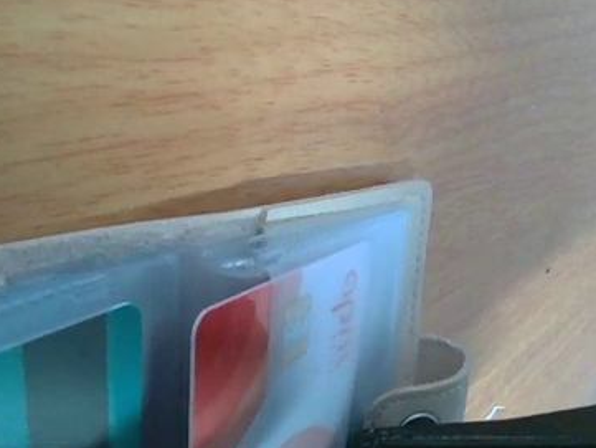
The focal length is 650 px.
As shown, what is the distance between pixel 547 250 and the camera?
24.7 centimetres

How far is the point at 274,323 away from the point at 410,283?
0.06 meters

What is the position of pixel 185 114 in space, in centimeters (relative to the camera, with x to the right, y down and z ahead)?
(-1.6, -1.6, 9.5)

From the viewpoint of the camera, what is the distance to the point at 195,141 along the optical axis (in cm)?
9.7

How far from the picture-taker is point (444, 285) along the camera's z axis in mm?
178

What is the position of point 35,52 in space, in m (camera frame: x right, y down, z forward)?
(-0.030, -0.020, 0.075)

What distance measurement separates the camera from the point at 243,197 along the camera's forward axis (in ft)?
0.35

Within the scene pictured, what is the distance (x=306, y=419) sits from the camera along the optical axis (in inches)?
4.54

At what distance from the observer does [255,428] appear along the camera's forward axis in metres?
0.10

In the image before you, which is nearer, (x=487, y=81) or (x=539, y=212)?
(x=487, y=81)

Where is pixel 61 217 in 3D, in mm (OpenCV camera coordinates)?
(-30, -1, 81)

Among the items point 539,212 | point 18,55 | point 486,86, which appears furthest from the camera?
point 539,212

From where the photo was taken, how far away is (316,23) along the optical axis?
0.380ft

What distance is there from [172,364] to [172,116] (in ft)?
0.12

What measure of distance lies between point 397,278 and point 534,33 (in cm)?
10.1

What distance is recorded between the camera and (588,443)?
0.403 ft

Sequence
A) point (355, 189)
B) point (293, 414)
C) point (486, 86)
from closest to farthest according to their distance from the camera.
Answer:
point (293, 414) < point (355, 189) < point (486, 86)

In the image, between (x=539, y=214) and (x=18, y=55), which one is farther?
(x=539, y=214)

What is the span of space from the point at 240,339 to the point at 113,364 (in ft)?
0.06

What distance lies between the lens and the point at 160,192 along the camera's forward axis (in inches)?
3.67

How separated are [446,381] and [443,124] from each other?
0.06 metres

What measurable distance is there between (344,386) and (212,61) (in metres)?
0.07

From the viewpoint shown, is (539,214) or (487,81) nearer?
(487,81)
